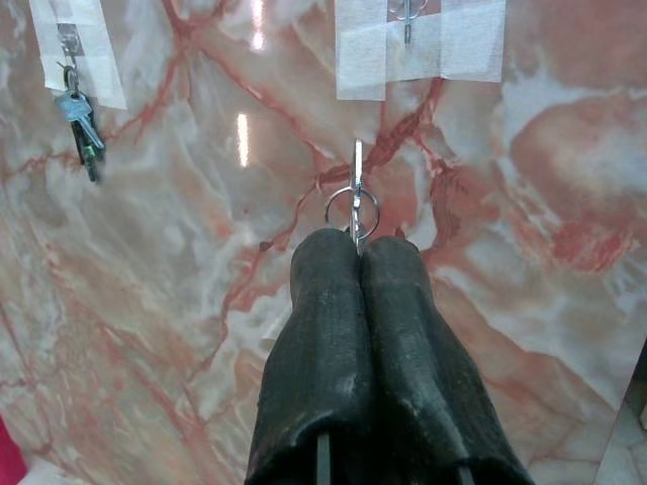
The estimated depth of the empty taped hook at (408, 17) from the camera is 24 cm.
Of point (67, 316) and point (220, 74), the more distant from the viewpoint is point (67, 316).
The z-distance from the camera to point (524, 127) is 23 cm.
